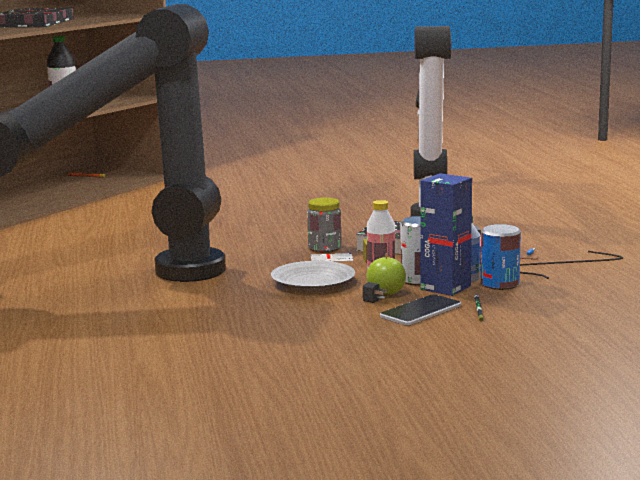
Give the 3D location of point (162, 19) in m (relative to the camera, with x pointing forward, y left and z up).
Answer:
(2.179, 0.293, 0.410)

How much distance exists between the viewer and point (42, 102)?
2147 millimetres

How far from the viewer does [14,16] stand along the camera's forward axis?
2.831 meters

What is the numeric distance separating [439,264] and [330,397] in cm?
52.1

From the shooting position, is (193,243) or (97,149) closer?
(193,243)

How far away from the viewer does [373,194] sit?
297.2 centimetres

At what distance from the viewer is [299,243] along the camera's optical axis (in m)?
2.552

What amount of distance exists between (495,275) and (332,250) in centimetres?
41.1

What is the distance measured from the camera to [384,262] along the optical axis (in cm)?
217.5

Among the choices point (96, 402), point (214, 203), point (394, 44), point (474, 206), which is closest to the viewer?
point (96, 402)

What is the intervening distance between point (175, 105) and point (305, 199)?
754 mm

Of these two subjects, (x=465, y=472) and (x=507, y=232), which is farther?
(x=507, y=232)

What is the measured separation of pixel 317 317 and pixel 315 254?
0.392 m

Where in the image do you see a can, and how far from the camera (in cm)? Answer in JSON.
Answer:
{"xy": [500, 256], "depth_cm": 219.2}

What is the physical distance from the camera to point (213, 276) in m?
2.322

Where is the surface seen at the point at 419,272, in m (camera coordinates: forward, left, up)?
(2.239, -0.190, -0.062)

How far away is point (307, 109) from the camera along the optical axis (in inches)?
167.38

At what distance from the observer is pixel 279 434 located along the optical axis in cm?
162.7
